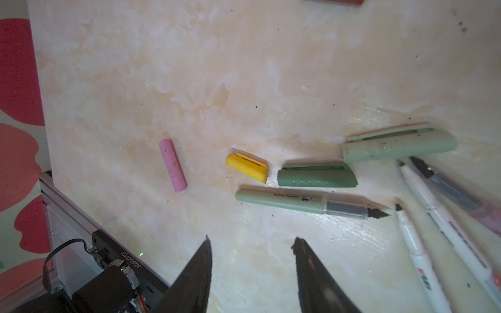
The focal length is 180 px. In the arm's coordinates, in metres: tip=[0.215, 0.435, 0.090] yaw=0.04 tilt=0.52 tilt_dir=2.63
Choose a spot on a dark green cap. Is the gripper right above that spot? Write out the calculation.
Dark green cap: at (317, 175)
Going straight down, the gripper lands at: (284, 195)
Gap right in the picture ~ 0.026 m
Gap up in the picture ~ 0.023 m
Picture right, in the arm's axes = (cos(yaw), sin(yaw)) = (cos(0.04), sin(0.04)) = (0.999, 0.040)
Picture up, in the arm's axes = (-sin(yaw), cos(yaw)) = (-0.040, 0.999)
Move = gap right * picture right + gap up * picture up = 0.026 * (0.999, 0.040) + 0.023 * (-0.040, 0.999) = (0.025, 0.024) m
New position = tip + move = (0.215, 0.435) + (0.025, 0.024) = (0.240, 0.459) m
Distance to move = sqrt(0.025**2 + 0.024**2) = 0.035 m
Lined up (within 0.02 m)? 0.035 >= 0.02, so no
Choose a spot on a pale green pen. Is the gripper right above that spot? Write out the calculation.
Pale green pen: at (298, 202)
Going straight down, the gripper lands at: (284, 195)
Gap right in the picture ~ 0.012 m
Gap up in the picture ~ -0.002 m
Picture right, in the arm's axes = (cos(yaw), sin(yaw)) = (cos(0.04), sin(0.04)) = (0.999, 0.040)
Picture up, in the arm's axes = (-sin(yaw), cos(yaw)) = (-0.040, 0.999)
Move = gap right * picture right + gap up * picture up = 0.012 * (0.999, 0.040) + (-0.002) * (-0.040, 0.999) = (0.012, -0.002) m
New position = tip + move = (0.215, 0.435) + (0.012, -0.002) = (0.227, 0.433) m
Distance to move = sqrt(0.012**2 + (-0.002)**2) = 0.012 m
Lined up (within 0.02 m)? 0.012 < 0.02, so yes
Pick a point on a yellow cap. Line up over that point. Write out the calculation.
Yellow cap: at (247, 167)
Going straight down, the gripper lands at: (284, 195)
Gap right in the picture ~ -0.033 m
Gap up in the picture ~ 0.021 m
Picture right, in the arm's axes = (cos(yaw), sin(yaw)) = (cos(0.04), sin(0.04)) = (0.999, 0.040)
Picture up, in the arm's axes = (-sin(yaw), cos(yaw)) = (-0.040, 0.999)
Move = gap right * picture right + gap up * picture up = -0.033 * (0.999, 0.040) + 0.021 * (-0.040, 0.999) = (-0.034, 0.020) m
New position = tip + move = (0.215, 0.435) + (-0.034, 0.020) = (0.181, 0.455) m
Distance to move = sqrt((-0.034)**2 + 0.020**2) = 0.039 m
Already lined up (within 0.02 m)? 0.039 >= 0.02, so no
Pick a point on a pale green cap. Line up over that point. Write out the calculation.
Pale green cap: at (398, 145)
Going straight down, the gripper lands at: (284, 195)
Gap right in the picture ~ 0.072 m
Gap up in the picture ~ 0.049 m
Picture right, in the arm's axes = (cos(yaw), sin(yaw)) = (cos(0.04), sin(0.04)) = (0.999, 0.040)
Picture up, in the arm's axes = (-sin(yaw), cos(yaw)) = (-0.040, 0.999)
Move = gap right * picture right + gap up * picture up = 0.072 * (0.999, 0.040) + 0.049 * (-0.040, 0.999) = (0.070, 0.052) m
New position = tip + move = (0.215, 0.435) + (0.070, 0.052) = (0.285, 0.487) m
Distance to move = sqrt(0.070**2 + 0.052**2) = 0.087 m
Already lined up (within 0.02 m)? 0.087 >= 0.02, so no
